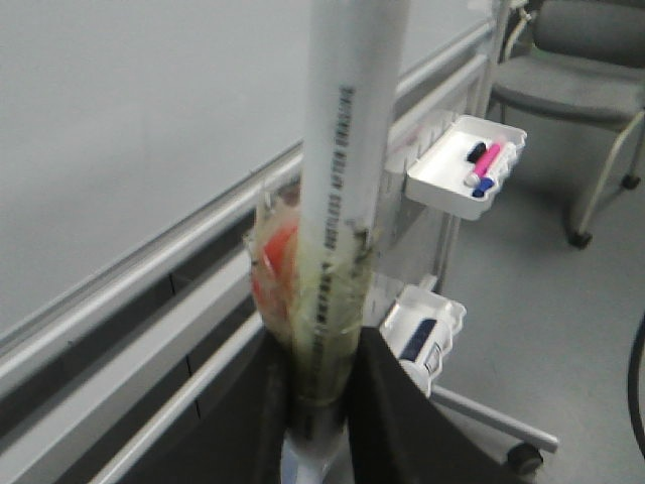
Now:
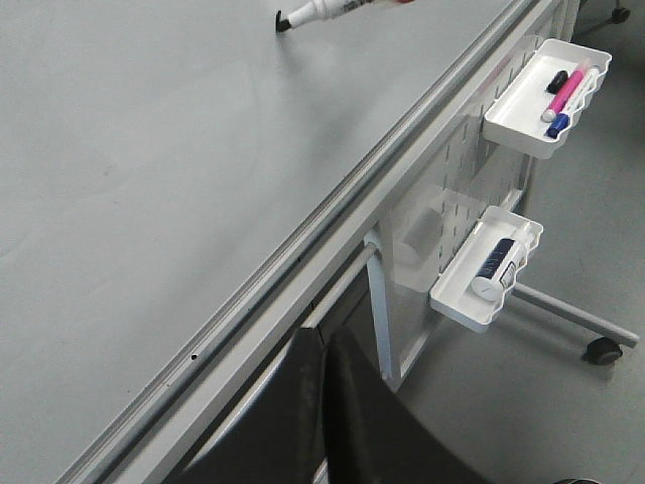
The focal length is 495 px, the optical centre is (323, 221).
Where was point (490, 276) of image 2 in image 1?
[414, 359]
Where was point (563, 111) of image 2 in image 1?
[486, 175]
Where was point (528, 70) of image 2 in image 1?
[446, 139]
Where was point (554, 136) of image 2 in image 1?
[481, 196]
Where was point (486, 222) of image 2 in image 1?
[404, 304]
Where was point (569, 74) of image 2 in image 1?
[487, 146]
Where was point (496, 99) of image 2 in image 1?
[418, 159]
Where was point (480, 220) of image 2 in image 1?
[398, 300]
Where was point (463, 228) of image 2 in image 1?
[381, 306]
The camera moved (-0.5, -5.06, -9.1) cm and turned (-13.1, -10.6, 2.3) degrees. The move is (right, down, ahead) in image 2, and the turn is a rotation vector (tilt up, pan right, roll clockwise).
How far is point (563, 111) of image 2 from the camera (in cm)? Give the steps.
In image 1: (486, 175)
Lens distortion: small
Without the rotation = (486, 175) rotated by (13.1, 10.6, -2.3) degrees = (603, 37)
Parallax in y = 37 - 111 = -74 px
Pixels from centre = 37 - 221 = -184 px
Depth = (focal length * move down - pixels from centre * move ahead) / parallax = (495 * (-5.06) - (-184) * (-9.1)) / (-74) = (-2504.7 - 1674.4) / (-74) = -4179.1 / (-74) = 56.5 cm
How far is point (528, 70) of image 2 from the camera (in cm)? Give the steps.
In image 1: (446, 139)
Lens distortion: small
Without the rotation = (446, 139) rotated by (13.1, 10.6, -2.3) degrees = (556, -3)
Parallax in y = -3 - 70 = -73 px
Pixels from centre = -3 - 221 = -224 px
Depth = (focal length * move down - pixels from centre * move ahead) / parallax = (495 * (-5.06) - (-224) * (-9.1)) / (-73) = (-2504.7 - 2038.4) / (-73) = -4543.1 / (-73) = 62.2 cm
